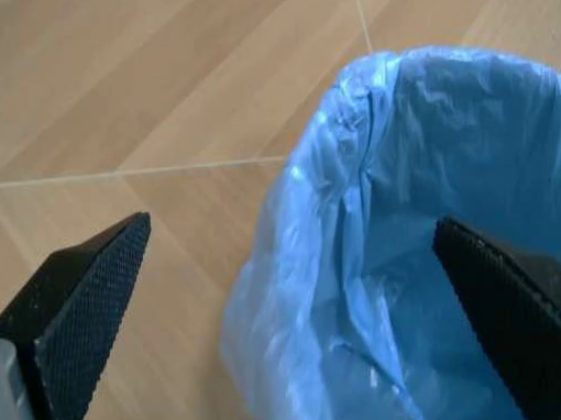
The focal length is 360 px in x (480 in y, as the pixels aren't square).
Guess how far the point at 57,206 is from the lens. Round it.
The camera is 19 in from the point at 57,206.

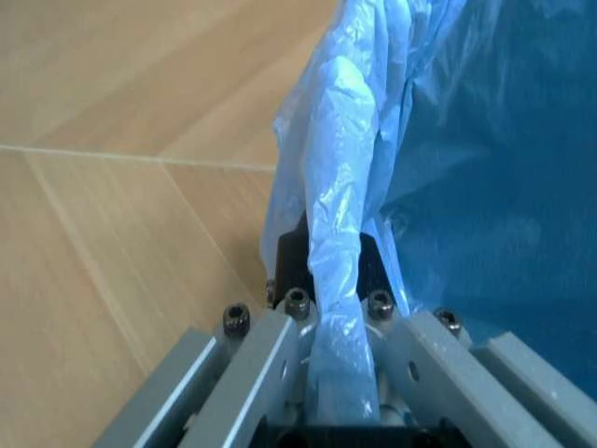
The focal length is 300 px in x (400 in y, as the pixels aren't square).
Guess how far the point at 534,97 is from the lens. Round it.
The camera is 7 in from the point at 534,97.

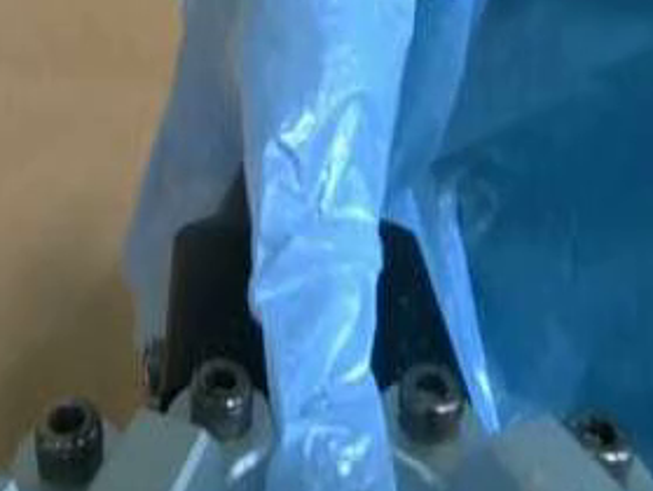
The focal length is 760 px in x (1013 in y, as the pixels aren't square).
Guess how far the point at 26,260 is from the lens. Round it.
The camera is 18 in from the point at 26,260.

